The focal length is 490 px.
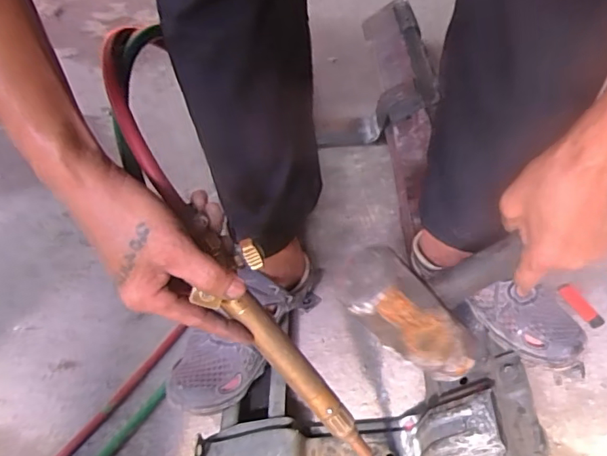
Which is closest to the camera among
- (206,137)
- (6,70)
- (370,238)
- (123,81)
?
(6,70)

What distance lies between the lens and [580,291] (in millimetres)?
668

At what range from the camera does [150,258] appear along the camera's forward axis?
353 mm

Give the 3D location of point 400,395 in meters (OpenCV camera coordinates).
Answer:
(0.125, 0.217, 0.595)

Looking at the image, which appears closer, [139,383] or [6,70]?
[6,70]

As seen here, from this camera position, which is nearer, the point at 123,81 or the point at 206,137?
the point at 123,81

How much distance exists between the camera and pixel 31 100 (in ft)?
1.116

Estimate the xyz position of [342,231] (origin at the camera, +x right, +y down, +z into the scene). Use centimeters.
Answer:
(7.0, 0.9, 82.5)

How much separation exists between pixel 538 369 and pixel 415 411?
180 mm

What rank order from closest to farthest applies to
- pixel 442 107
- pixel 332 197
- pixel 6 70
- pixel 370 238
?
pixel 6 70
pixel 442 107
pixel 370 238
pixel 332 197

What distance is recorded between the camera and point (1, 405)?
653mm

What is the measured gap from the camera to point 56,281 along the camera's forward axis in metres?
0.799

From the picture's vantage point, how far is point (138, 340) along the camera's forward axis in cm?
70.5

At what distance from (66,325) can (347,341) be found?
0.394 metres

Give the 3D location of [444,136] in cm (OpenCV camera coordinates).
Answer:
(14.3, -8.9, 48.7)

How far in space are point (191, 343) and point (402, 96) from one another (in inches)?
23.30

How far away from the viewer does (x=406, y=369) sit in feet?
2.015

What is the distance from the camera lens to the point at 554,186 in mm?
350

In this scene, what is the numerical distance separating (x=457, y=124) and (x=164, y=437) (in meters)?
0.482

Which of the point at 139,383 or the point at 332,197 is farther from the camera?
the point at 332,197

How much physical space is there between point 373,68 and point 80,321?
107.9cm

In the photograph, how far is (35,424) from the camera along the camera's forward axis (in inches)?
24.81

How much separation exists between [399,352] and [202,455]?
257mm
